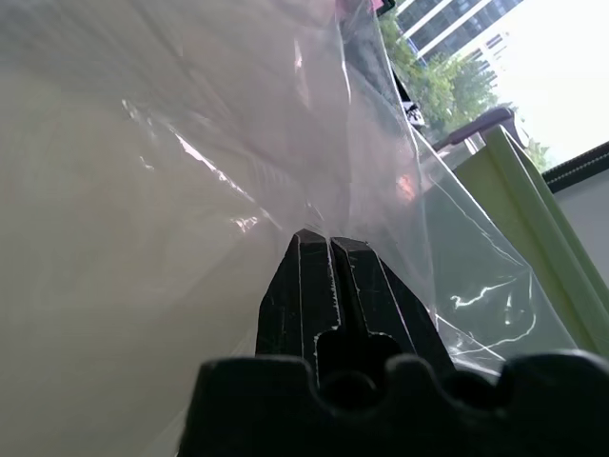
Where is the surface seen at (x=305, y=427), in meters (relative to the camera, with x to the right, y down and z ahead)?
(0.001, 0.025, 0.046)

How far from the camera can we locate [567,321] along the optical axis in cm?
21.5

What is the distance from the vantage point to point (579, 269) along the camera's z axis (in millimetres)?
219

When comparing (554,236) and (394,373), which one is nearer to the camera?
(394,373)

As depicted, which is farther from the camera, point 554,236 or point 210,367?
point 554,236

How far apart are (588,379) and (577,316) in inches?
8.14

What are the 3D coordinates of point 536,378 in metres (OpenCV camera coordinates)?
(0.032, 0.021, 0.051)

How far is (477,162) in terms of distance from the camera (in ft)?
0.844

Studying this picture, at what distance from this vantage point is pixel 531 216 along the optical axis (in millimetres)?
237

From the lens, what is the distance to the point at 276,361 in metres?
0.058

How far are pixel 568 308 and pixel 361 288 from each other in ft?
0.681

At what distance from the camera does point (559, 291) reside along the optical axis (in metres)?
0.221

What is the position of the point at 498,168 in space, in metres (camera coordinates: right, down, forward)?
(0.134, -0.040, 0.254)

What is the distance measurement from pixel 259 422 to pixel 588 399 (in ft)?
0.134

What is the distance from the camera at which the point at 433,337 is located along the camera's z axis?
6.6cm

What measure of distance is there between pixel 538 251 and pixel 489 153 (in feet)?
0.239

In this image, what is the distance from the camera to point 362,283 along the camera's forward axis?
72mm

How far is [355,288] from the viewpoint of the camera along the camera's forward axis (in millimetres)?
71

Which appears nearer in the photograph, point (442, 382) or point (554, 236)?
point (442, 382)

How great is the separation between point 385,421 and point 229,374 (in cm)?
2.3

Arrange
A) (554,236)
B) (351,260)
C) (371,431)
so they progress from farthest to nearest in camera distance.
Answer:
(554,236) → (351,260) → (371,431)

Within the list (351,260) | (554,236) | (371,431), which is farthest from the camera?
(554,236)
